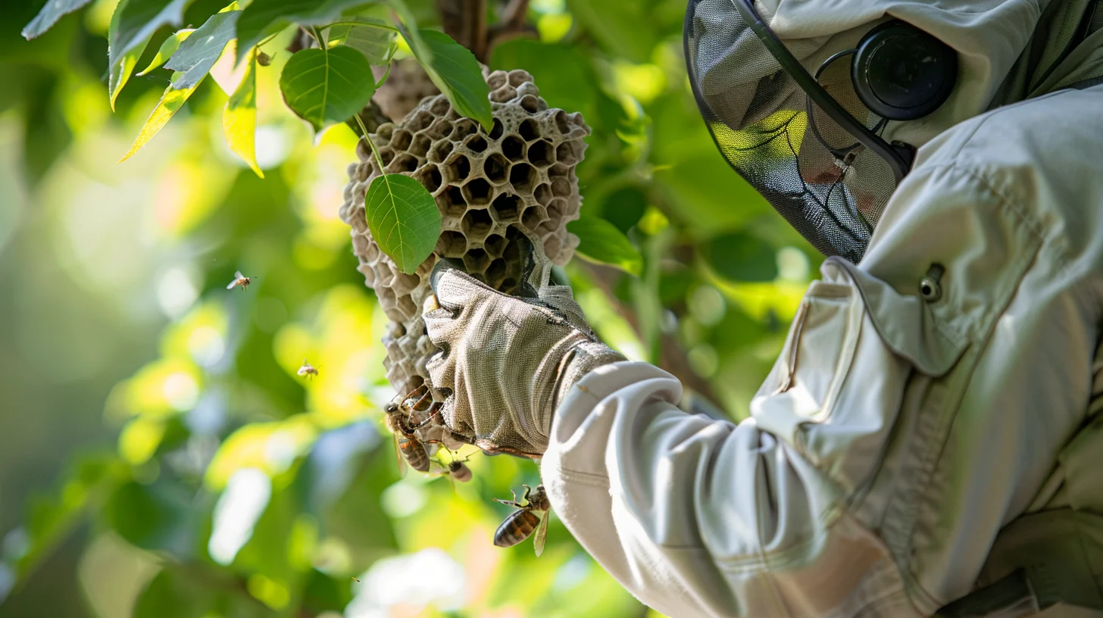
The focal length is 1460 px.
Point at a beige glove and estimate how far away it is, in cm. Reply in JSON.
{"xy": [505, 359], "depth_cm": 86.5}
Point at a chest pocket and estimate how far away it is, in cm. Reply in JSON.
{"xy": [851, 371], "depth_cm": 75.4}
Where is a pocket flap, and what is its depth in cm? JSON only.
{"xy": [900, 320], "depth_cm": 74.6}
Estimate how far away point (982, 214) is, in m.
0.751
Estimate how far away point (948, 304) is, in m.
0.757
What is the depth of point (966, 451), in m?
0.732
